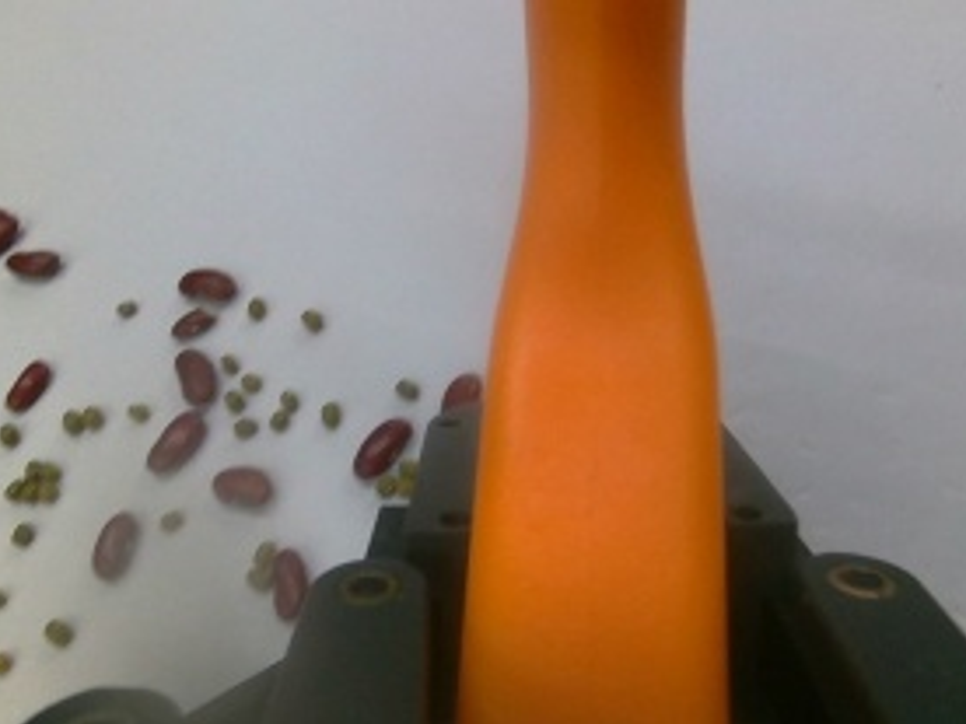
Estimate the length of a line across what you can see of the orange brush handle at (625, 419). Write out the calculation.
Physical span ≈ 2.3 cm
Edge pixels: (484, 419), (715, 419)
Span in the image = 715 - 484 = 231 px
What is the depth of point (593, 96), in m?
0.080
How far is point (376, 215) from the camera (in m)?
0.205
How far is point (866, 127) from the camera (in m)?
0.193
